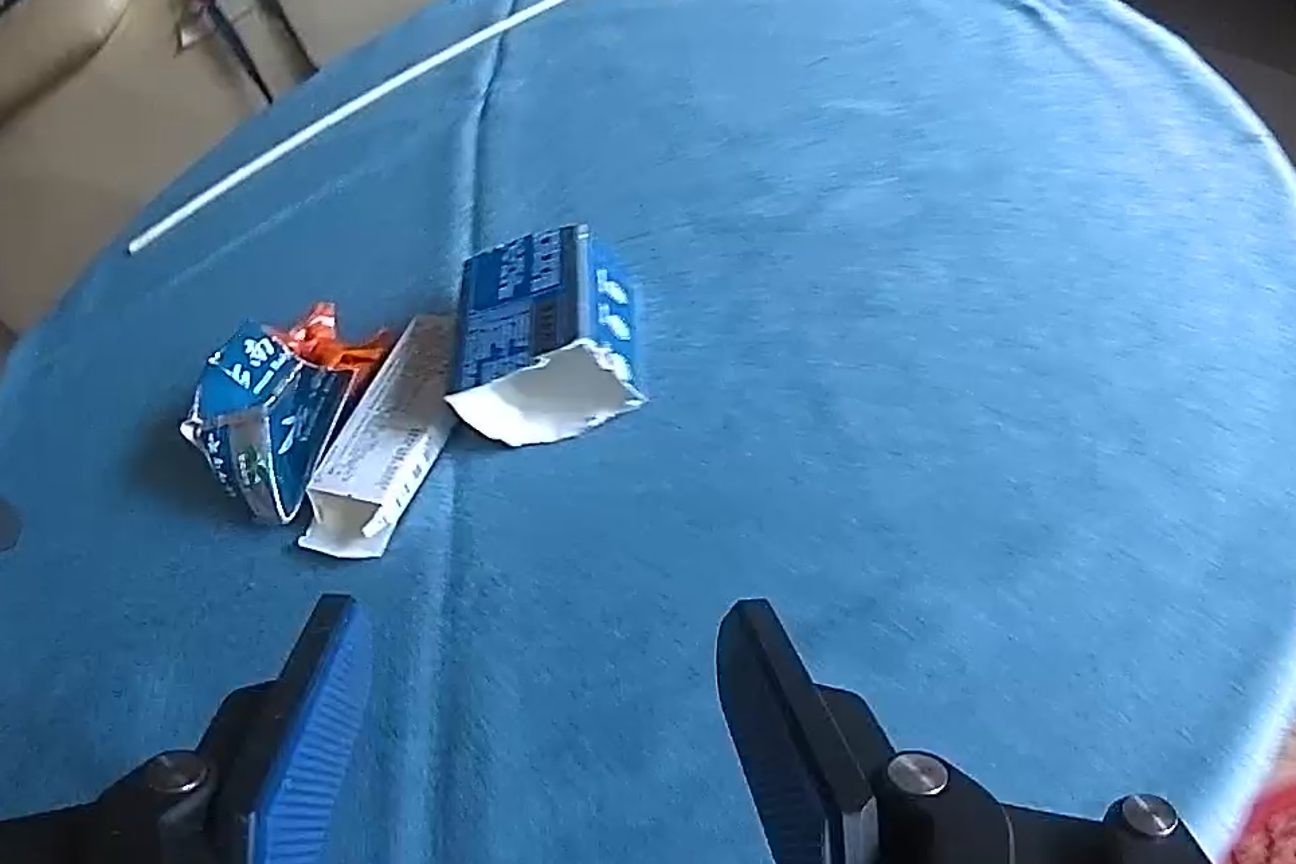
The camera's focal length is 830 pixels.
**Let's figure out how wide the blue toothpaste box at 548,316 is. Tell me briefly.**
The physical width of the blue toothpaste box at 548,316 comes out to 0.073 m.

